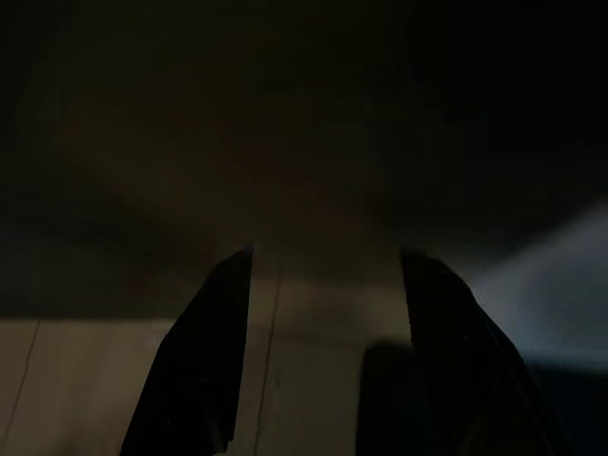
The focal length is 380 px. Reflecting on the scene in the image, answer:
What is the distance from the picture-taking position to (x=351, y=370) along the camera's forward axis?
0.688m

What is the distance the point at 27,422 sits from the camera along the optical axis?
0.832 m

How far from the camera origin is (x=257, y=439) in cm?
69.3

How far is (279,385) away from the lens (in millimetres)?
708

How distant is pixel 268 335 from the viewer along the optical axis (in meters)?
0.734

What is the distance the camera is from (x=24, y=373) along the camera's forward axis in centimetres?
86.1

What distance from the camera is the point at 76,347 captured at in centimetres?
84.3

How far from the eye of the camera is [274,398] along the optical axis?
70.4cm

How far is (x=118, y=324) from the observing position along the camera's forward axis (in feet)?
2.726

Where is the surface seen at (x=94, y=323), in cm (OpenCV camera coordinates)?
(-47.5, 21.6, 84.5)
